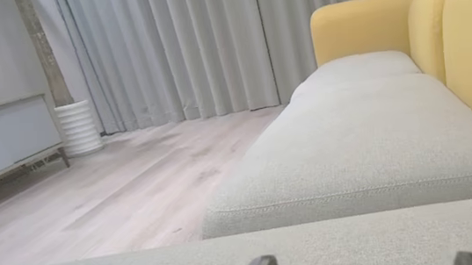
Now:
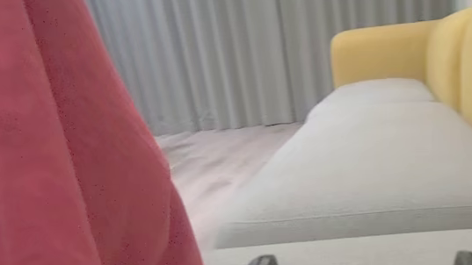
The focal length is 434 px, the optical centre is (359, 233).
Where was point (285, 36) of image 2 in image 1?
[263, 16]
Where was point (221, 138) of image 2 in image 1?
[207, 126]
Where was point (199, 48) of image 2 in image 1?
[176, 35]
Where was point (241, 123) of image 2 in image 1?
[226, 109]
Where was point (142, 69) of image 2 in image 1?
[121, 61]
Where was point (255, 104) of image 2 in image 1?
[238, 89]
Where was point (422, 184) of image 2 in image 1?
[407, 159]
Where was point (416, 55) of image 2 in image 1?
[398, 26]
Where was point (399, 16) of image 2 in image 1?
out of view
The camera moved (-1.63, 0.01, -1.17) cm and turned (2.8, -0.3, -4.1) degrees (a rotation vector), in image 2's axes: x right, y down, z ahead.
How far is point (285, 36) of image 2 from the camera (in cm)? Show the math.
Match in image 1: (263, 16)
Lens distortion: small
Corrected for the turn = (263, 16) rotated by (-2.8, 0.3, 4.1) degrees = (282, 36)
Disparity in x = 282 − 285 = -3 px, too small to triangulate
Estimated depth ≈ 364.1 cm
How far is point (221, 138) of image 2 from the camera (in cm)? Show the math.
Match in image 1: (207, 126)
Lens distortion: small
Corrected for the turn = (207, 126) rotated by (-2.8, 0.3, 4.1) degrees = (218, 138)
Disparity in x = 218 − 221 = -3 px, too small to triangulate
Estimated depth ≈ 349.1 cm
